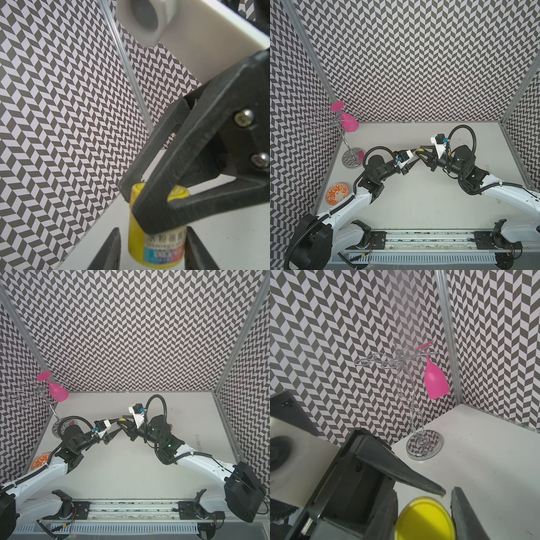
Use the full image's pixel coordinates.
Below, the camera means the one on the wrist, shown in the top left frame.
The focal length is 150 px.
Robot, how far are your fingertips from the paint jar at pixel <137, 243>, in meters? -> Something like 0.016 meters.
